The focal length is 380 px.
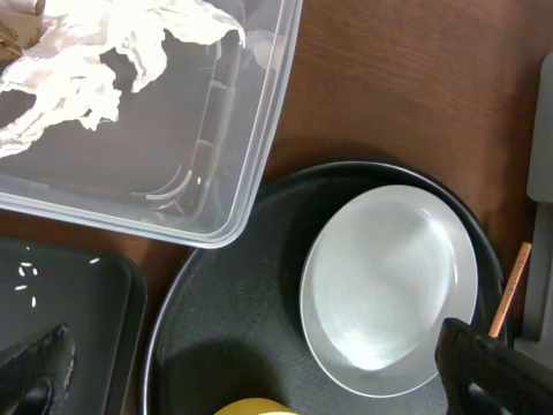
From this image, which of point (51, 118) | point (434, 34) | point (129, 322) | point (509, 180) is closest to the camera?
point (51, 118)

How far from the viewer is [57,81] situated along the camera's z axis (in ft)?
0.740

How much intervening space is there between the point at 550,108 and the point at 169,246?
0.423 meters

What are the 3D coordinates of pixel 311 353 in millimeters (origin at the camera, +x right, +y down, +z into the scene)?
(31, 128, 329)

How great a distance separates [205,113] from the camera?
291mm

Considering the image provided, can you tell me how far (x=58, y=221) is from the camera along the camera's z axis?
25.7 cm

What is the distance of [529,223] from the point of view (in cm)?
42.9

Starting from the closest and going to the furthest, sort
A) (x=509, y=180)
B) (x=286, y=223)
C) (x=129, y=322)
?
(x=129, y=322) < (x=286, y=223) < (x=509, y=180)

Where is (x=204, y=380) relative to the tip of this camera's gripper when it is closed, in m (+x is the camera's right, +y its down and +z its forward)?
(-0.052, 0.104, 0.199)

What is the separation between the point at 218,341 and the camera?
0.298 metres

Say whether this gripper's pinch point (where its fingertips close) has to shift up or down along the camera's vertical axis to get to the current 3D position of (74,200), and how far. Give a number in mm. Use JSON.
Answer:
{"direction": "up", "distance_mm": 39}

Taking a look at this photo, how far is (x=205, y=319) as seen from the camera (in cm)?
29.4

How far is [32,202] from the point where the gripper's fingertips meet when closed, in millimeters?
131

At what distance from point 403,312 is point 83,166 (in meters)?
0.306

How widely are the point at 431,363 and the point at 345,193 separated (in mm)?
183

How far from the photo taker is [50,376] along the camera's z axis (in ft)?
0.271

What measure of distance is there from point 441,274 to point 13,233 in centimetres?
36.9

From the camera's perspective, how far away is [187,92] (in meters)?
0.285

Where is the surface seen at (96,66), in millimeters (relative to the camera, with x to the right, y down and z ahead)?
(-114, -89, 229)

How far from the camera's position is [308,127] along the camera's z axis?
0.328 m

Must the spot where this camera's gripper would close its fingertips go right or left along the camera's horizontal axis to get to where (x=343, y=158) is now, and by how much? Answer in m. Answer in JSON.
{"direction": "right", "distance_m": 0.062}

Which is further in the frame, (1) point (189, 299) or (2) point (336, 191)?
(2) point (336, 191)

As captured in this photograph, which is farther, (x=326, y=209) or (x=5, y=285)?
(x=326, y=209)

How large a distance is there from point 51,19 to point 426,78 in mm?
325

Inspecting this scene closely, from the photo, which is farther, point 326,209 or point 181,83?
point 326,209

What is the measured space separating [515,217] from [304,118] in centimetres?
27.1

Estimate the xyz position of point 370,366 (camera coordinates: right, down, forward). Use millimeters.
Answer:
(86, 146, 348)
